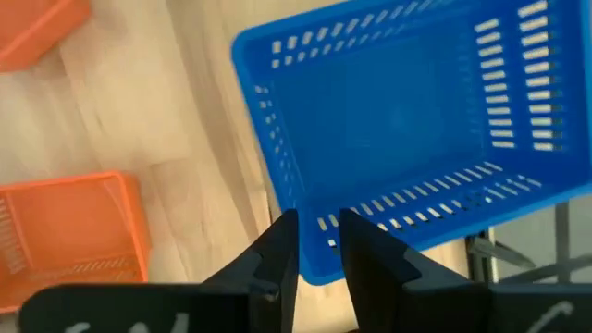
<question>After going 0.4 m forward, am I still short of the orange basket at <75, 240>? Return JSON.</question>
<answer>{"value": false}</answer>
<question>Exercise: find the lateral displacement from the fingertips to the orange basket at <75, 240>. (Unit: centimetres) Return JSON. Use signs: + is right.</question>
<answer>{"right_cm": -24.7}</answer>
